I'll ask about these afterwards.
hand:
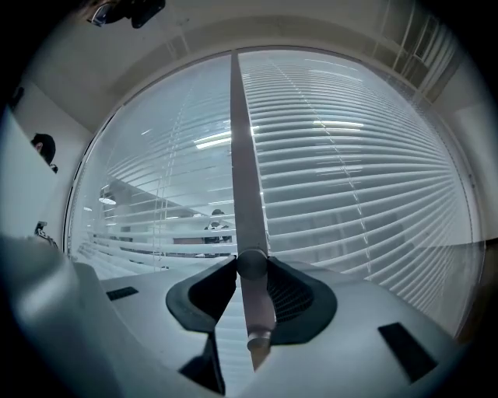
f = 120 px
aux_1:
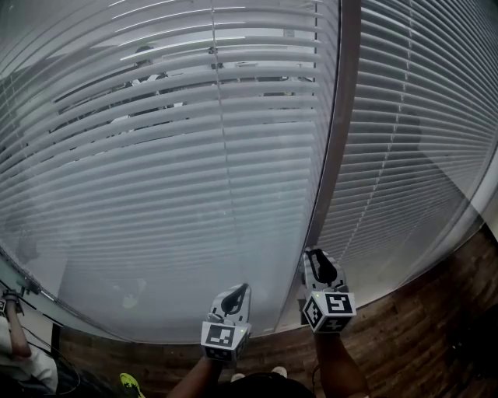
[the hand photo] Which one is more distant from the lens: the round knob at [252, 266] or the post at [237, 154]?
The post.
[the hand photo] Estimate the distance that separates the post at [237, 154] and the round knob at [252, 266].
About 0.137 m.
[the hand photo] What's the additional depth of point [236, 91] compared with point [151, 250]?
About 0.061 m.
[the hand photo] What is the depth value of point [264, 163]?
About 0.156 m.
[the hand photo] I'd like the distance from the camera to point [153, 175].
About 0.210 m.
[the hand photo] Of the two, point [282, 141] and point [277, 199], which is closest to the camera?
Point [277, 199].
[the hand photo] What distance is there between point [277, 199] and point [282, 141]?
About 0.093 m.
